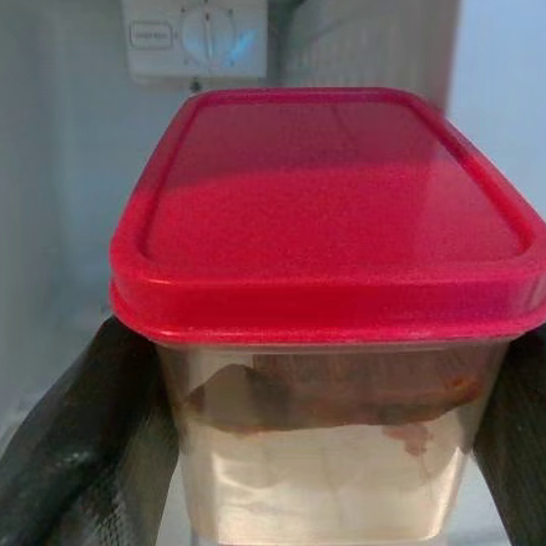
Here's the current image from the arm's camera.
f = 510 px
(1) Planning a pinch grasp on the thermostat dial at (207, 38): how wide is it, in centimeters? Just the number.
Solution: 3.5
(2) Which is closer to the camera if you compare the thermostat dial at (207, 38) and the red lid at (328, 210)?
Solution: red lid
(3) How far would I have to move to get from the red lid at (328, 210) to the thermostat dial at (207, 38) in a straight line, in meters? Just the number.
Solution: 0.292
